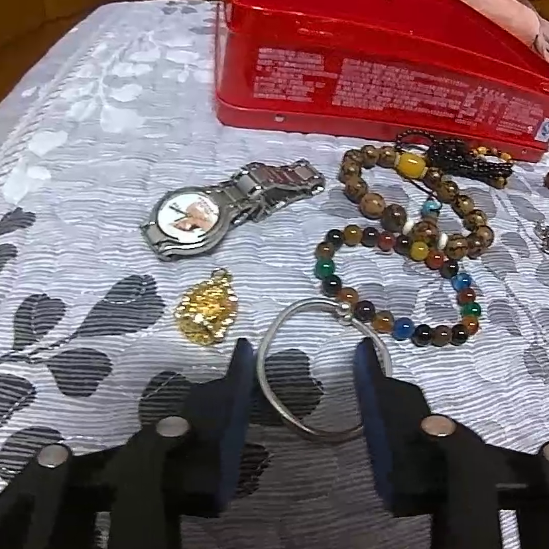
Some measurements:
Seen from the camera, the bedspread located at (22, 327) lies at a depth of 11.3 cm.
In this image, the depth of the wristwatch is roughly 15.1 cm.
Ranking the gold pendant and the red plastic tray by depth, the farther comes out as the red plastic tray.
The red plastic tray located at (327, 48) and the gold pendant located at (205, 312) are 14.0 cm apart.
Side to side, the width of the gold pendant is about 1.9 cm.
